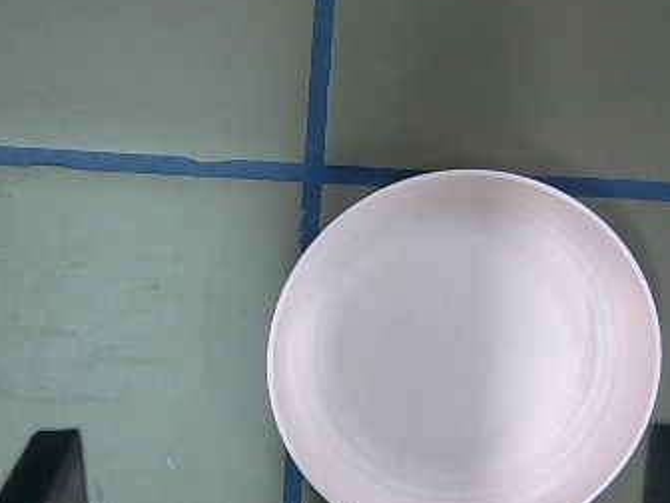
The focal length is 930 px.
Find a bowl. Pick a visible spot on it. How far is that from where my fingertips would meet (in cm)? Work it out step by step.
Where the fingertips would meet: pixel (362, 452), depth ≈ 15.9 cm
Bowl: pixel (463, 356), depth ≈ 49.2 cm
Ahead = object depth - fingertip depth = 49.2 - 15.9 = 33.3 cm
Right of the fingertips ≈ 7.7 cm
Down from the fingertips ≈ 3.0 cm
Total distance = √(ahead² + right² + down²) = √(33.3² + 7.7² + 3.0²) = 34.3 cm
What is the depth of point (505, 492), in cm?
50.1
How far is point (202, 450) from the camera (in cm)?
50.4
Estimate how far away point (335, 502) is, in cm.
48.4
